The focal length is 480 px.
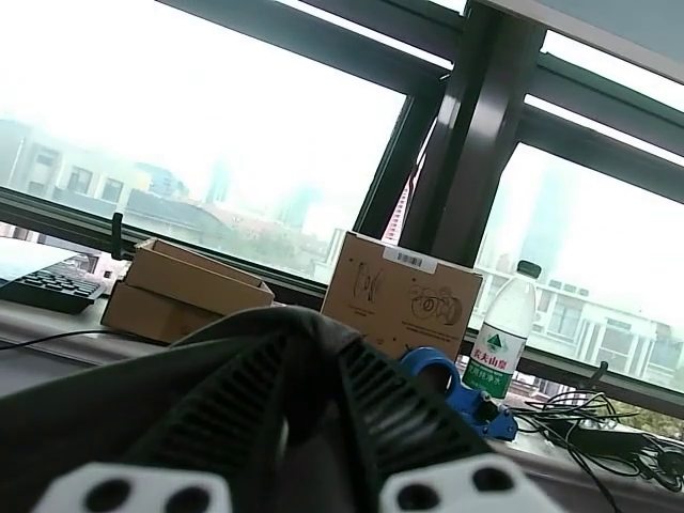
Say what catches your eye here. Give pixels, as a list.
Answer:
- table stand cardboard boxes (401, 294)
- water bottle (502, 337)

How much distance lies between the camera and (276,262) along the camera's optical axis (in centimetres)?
86.3

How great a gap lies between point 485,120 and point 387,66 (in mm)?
209

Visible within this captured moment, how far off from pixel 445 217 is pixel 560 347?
396mm

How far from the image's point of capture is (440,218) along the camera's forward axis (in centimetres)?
68.2

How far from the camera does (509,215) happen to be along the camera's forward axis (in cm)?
86.8

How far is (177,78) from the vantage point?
84.5cm

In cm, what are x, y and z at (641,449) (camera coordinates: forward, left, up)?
(65.4, -41.2, -27.1)

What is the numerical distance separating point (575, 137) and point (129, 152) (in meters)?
0.76

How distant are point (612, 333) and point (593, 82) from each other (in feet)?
1.47

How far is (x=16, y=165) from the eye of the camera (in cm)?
83.7

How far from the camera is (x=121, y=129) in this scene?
2.780 ft

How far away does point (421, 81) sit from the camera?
0.80 metres

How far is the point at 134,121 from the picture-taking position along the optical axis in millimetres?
848

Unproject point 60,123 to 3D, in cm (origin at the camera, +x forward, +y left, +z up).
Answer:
(84.0, 47.5, 21.6)
